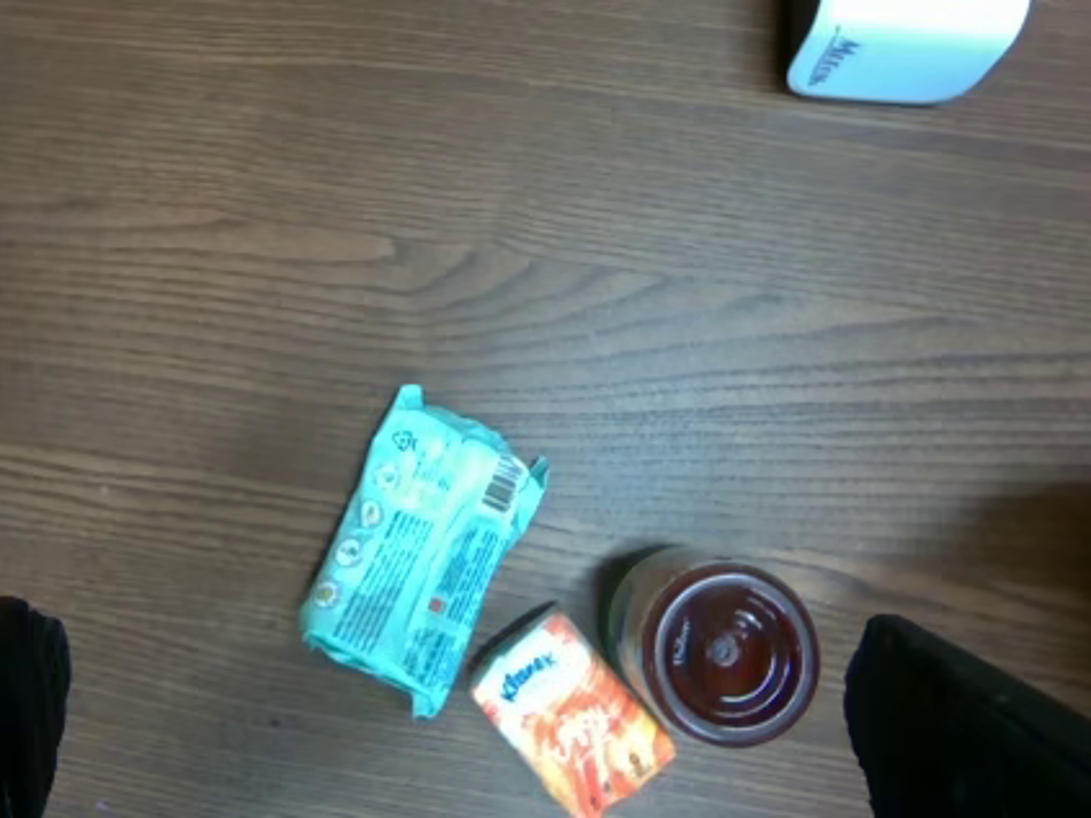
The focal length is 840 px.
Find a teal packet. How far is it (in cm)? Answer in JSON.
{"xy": [450, 494], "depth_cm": 36.6}
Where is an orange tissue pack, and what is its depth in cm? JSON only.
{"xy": [553, 698], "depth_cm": 34.6}
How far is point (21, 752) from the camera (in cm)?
9.1
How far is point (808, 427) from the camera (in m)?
0.391
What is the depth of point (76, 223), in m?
0.408
